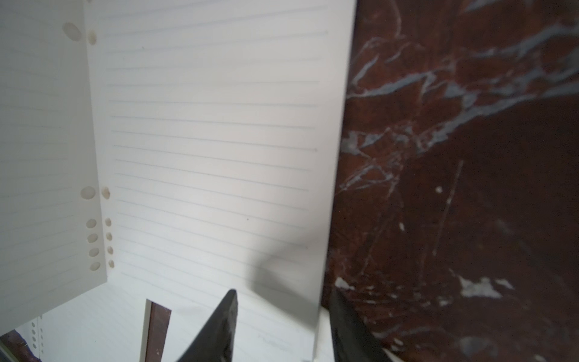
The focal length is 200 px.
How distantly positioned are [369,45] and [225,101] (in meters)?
0.062

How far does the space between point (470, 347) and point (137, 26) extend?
20.0 cm

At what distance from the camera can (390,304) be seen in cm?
8.8

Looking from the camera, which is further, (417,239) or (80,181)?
(80,181)

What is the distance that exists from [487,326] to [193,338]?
0.153 meters

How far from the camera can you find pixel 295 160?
87mm

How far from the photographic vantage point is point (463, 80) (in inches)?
2.73

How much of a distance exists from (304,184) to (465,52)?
0.228 feet

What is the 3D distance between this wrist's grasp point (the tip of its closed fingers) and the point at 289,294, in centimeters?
0.5

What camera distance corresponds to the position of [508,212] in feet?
0.230

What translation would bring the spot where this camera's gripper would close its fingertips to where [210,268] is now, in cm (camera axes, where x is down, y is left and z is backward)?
(-0.6, 4.1, -1.7)

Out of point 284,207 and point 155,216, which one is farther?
point 155,216

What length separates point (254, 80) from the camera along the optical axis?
0.085 metres

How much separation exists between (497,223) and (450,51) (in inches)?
2.30

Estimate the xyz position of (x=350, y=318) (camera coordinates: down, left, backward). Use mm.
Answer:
(46, -25, -74)

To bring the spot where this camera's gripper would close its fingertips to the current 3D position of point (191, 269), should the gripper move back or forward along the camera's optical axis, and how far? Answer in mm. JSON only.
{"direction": "forward", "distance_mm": 21}

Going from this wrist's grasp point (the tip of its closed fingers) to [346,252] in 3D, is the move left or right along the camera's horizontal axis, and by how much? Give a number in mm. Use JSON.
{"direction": "right", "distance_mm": 28}

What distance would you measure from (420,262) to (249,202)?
0.250 ft

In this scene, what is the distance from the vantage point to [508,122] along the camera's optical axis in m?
0.067

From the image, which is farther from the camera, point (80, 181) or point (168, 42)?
point (80, 181)

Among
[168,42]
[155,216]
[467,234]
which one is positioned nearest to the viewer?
[467,234]

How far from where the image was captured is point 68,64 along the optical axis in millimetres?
112

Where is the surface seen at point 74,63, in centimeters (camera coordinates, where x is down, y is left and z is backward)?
(-6.2, 11.7, -11.4)

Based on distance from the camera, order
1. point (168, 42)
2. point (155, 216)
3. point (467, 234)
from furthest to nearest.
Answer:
1. point (155, 216)
2. point (168, 42)
3. point (467, 234)

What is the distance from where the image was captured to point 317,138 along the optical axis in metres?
0.083

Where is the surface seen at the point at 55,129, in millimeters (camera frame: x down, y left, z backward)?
(-28, 128, -114)

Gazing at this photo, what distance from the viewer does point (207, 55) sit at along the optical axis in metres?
0.090
